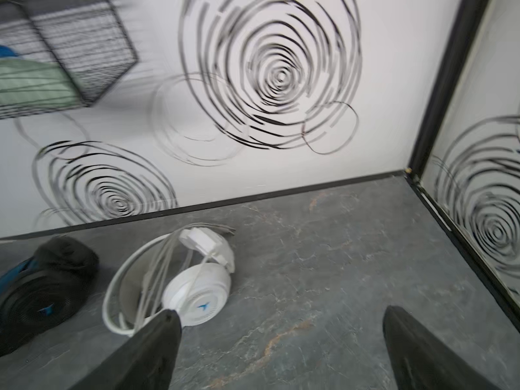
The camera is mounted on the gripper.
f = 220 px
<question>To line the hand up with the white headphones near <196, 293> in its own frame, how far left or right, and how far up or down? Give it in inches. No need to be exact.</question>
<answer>5 in left; 6 in down.</answer>
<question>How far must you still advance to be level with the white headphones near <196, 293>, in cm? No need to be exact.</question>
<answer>Around 15 cm.</answer>
